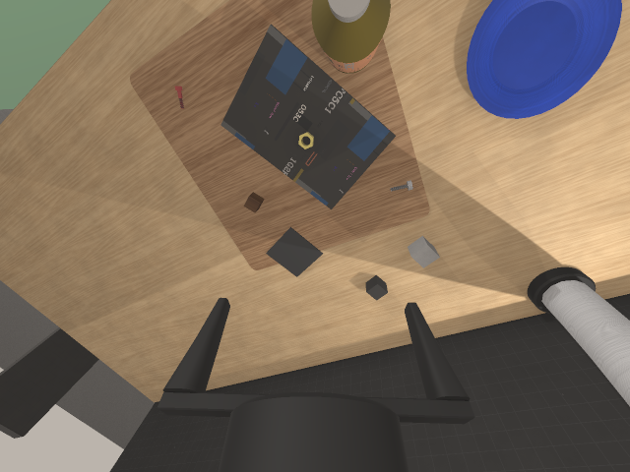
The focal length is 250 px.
The book at 298,108 is how far from the camera? Roughly is fine. Use a full sentence.
Relative to the camera, the book at 298,108 sits at a depth of 339 mm.
State how much farther from the camera the surface at 109,111 is than the surface at 439,31. Roughly is fine. Use a full sentence.
The surface at 109,111 sits deeper in the scene than the surface at 439,31, by 100 mm.
How far from the camera would you say the surface at 60,305 is? Roughly is fine. Use a full sentence.
The surface at 60,305 has a depth from the camera of 671 mm.
When you look at this photo, can you tell me which of the two, the bottle at 348,32 or the cube at 422,252, is positioned farther away from the camera that took it? Use a full sentence.
Looking at the bottle at 348,32 and the cube at 422,252, the one further back is the cube.
Is the bolt at 408,186 or is the tile at 293,252 the farther one from the camera? Use a full sentence.
Looking at the bolt at 408,186 and the tile at 293,252, the one further back is the tile.
What's the distance to the nut at 301,142 from the camera position? Roughly is fine. Use a full sentence.
In camera coordinates, the nut at 301,142 has a depth of 350 mm.
Need the camera-distance difference: the surface at 230,346 minus the surface at 504,368. Roughly is fine. Use a full sentence.
Depth-wise, the surface at 230,346 exceeds the surface at 504,368 by 209 mm.
So how far is the book at 298,108 from the bolt at 408,186? Roughly is fine. Use a full sentence.
A string stretched from the book at 298,108 to the bolt at 408,186 would measure 198 mm.
